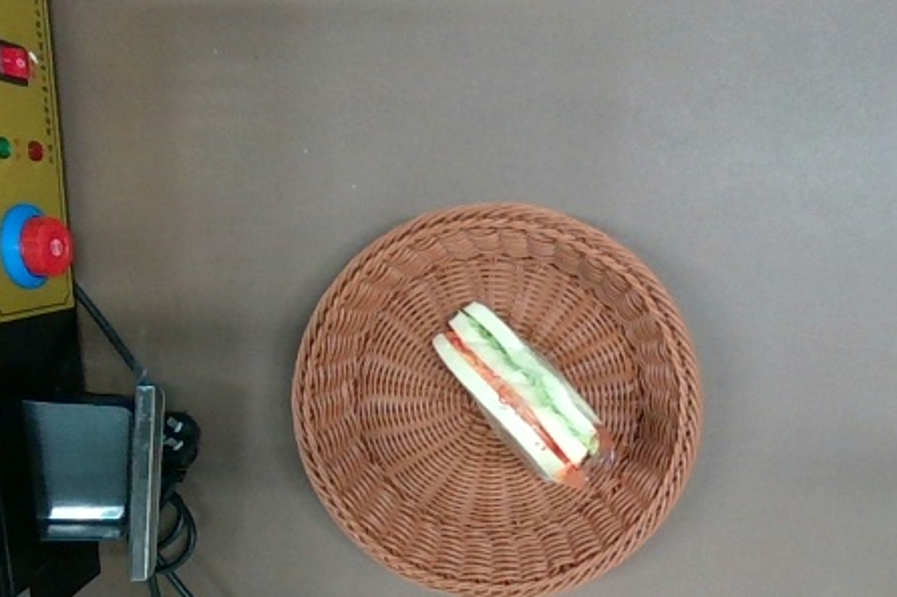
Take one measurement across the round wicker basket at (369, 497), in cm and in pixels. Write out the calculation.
Real span ≈ 29.3 cm
Opposite edges: (292, 401), (700, 401)
Apparent span = 700 - 292 = 408 px
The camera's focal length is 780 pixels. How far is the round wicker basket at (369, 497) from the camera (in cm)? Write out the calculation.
Depth = focal length * real span / apparent span = 780 * 29.3 / 408 = 56.0 cm
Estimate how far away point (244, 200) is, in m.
0.594
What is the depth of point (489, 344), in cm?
54.0
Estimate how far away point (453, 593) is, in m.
0.600
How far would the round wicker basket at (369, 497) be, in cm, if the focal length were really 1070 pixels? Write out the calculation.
Depth = focal length * real span / apparent span = 1070 * 29.3 / 408 = 76.8 cm
